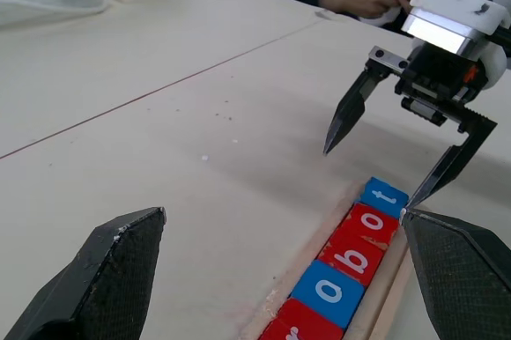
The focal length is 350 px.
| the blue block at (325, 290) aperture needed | 3.1 cm |
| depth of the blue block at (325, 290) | 18.2 cm |
